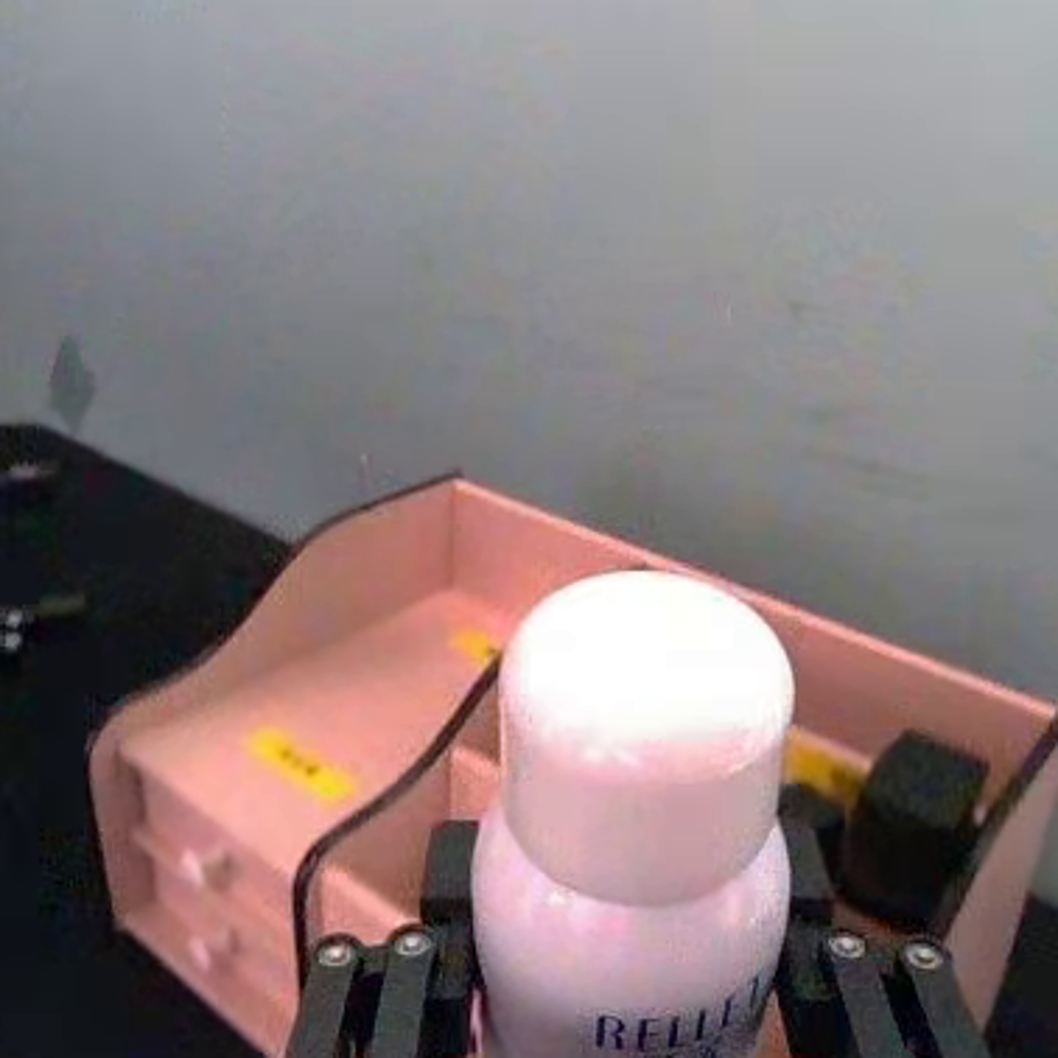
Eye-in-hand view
Q1. the lid at (x=647, y=689) how wide
A1. About 1.2 in.

Q2. Any idea how far the lid at (x=647, y=689) is from the tall white bottle at (x=628, y=877)?
A2. About 0.8 in.

Q3. Give me the range from the camera to the tall white bottle at (x=628, y=877).
A3. About 4.7 in.

